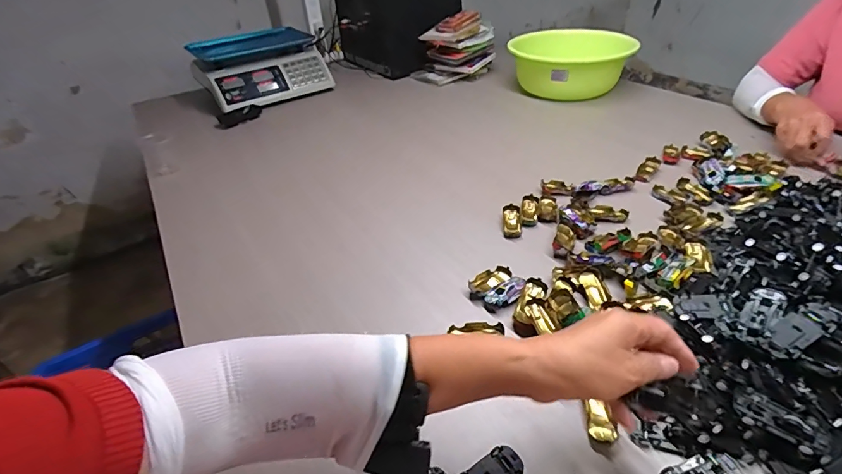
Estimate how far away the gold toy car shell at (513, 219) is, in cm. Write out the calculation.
Endpoints: (511, 203), (512, 238)
Actual size ≈ 5.6 cm
Size in pixels = sqrt((512 - 511)^2 + (238 - 203)^2) = 35 px
Focal length ≈ 420 px
Distance = focal length * actual size / size in pixels = 420 * 5.6 / 35 = 67.2 cm
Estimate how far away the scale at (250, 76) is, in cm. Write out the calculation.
Endpoints: (194, 78), (321, 54)
Actual size ≈ 40.4 cm
Size in pixels = sqrt((321 - 194)^2 + (78 - 54)^2) = 129 px
Distance = focal length * actual size / size in pixels = 420 * 40.4 / 129 = 131.5 cm
